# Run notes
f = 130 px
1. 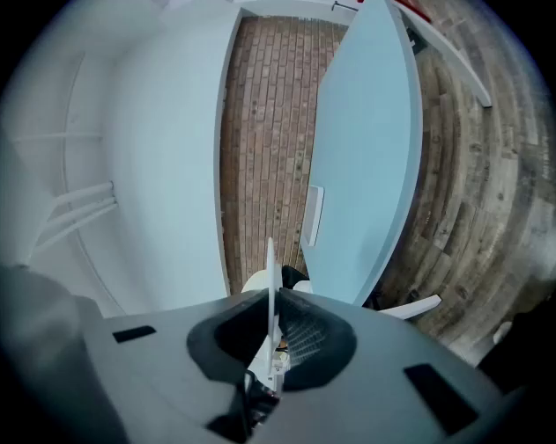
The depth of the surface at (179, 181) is 86.1 cm.
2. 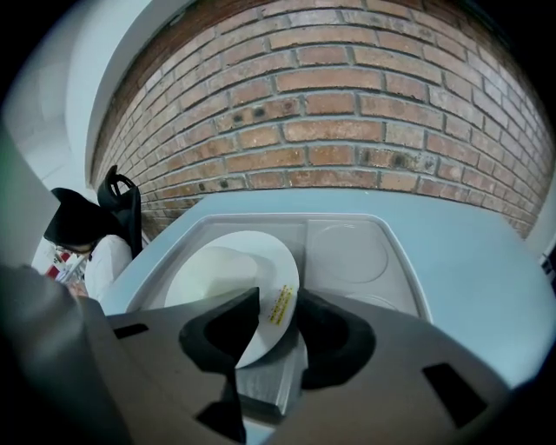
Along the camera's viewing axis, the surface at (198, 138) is 33.4 cm out.
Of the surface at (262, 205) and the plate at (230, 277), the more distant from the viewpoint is the surface at (262, 205).
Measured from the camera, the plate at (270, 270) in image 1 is 10.7 cm away.
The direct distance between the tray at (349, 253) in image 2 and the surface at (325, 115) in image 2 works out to 29.6 cm.
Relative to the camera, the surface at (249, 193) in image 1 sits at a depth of 102.1 cm.
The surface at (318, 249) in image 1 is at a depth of 63.4 cm.
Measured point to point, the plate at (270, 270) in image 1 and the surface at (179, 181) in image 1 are 111.8 cm apart.
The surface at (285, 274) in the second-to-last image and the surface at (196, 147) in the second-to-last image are 117.0 cm apart.
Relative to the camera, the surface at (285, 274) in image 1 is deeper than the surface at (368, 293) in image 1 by 74.9 cm.
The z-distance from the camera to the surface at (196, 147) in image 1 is 77.8 cm.
